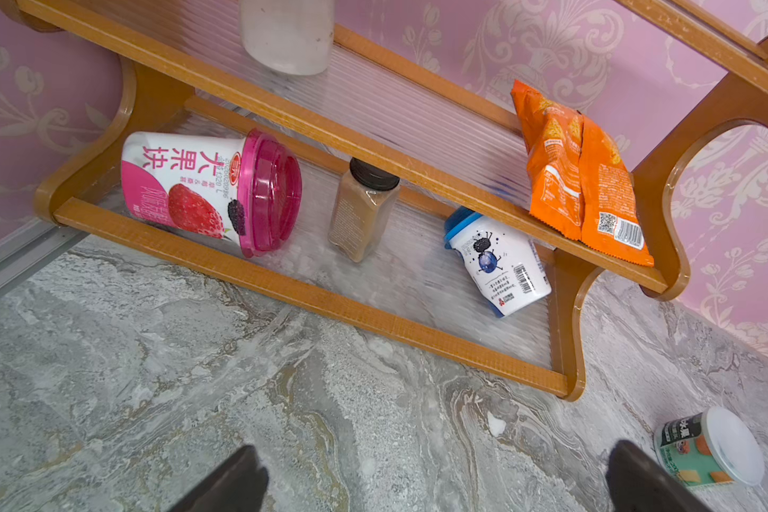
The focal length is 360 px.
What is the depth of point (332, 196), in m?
0.404
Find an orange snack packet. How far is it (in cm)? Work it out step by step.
Position in the image: (552, 124)
Endpoints: (546, 98), (567, 237)
Size in the image = sqrt((567 - 546)^2 + (237 - 98)^2) = 141 px
Actual size ≈ 11.4 cm
Distance = focal length * actual size / size in the image = 360 * 11.4 / 141 = 29.1 cm
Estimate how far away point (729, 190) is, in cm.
48.0
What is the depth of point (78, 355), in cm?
24.1
